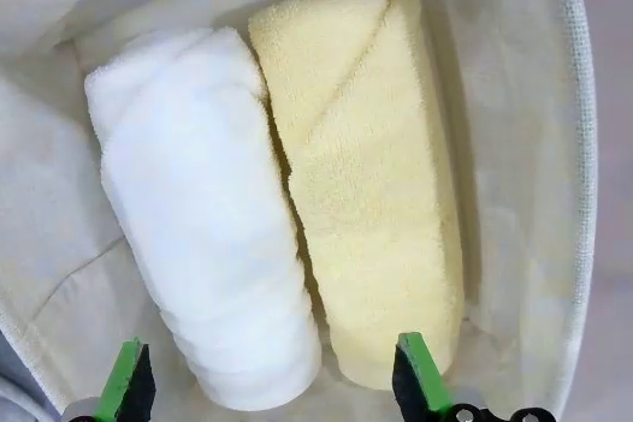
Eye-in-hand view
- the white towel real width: 8.3cm
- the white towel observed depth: 20.1cm
